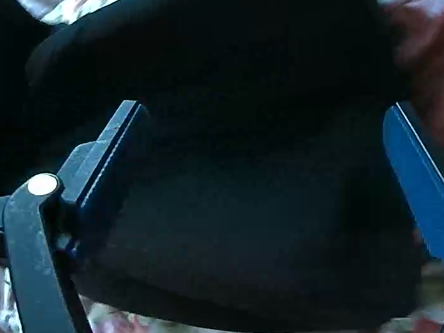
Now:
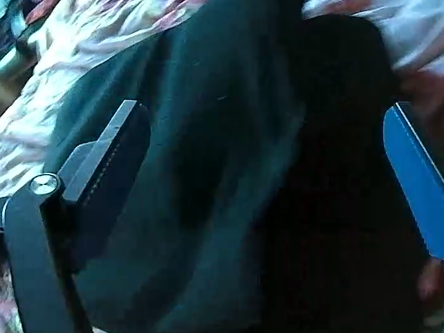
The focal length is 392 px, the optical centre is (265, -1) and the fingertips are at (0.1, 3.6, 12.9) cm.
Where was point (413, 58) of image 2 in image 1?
out of view
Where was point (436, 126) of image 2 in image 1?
[429, 59]
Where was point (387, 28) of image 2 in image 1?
out of view
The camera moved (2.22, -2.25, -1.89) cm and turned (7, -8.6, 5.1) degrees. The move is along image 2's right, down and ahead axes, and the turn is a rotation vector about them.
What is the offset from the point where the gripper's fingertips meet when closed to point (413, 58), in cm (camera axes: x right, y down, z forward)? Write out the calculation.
In image 1: out of view, so can't triangulate
Depth ≈ 22.0 cm
Right of the camera ≈ 8.9 cm
Down from the camera ≈ 3.5 cm
From the fingertips = (right, down, depth) − fingertips = (8.9, 3.5, 22.0) − (0.1, 3.6, 12.9) = (8.8, -0.1, 9.1) cm
Between the fingers? no
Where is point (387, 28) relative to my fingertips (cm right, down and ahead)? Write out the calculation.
In image 1: out of view, so can't triangulate
Depth ≈ 25.7 cm
Right of the camera ≈ 8.3 cm
Down from the camera ≈ 2.0 cm
From the fingertips = (right, down, depth) − fingertips = (8.3, 2.0, 25.7) − (0.1, 3.6, 12.9) = (8.2, -1.6, 12.8) cm
Between the fingers? no
